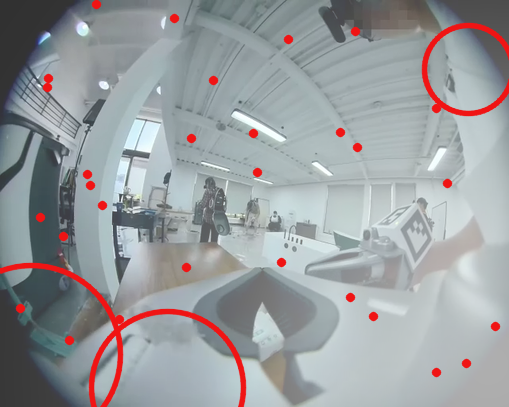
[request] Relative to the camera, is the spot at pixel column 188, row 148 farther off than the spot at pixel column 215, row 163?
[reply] no
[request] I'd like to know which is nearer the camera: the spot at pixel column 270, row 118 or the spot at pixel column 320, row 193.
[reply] Of the spot at pixel column 270, row 118 and the spot at pixel column 320, row 193, the camera is closer to the spot at pixel column 270, row 118.
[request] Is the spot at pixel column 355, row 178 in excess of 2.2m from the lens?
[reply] yes
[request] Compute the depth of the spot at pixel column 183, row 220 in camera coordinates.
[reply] The distance between the camera and the spot at pixel column 183, row 220 comes out to 4.78m.
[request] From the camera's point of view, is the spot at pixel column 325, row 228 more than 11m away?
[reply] no
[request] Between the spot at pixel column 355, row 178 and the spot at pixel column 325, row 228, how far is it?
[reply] In the real scene, the spot at pixel column 325, row 228 and the spot at pixel column 355, row 178 are separated by 2.21m, point to point.
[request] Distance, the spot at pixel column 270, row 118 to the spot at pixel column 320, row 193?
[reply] The vector from the spot at pixel column 270, row 118 to the spot at pixel column 320, row 193 has a length of 3.68m.
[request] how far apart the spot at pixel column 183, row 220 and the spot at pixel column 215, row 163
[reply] The spot at pixel column 183, row 220 and the spot at pixel column 215, row 163 sit about 2.88m from each other.
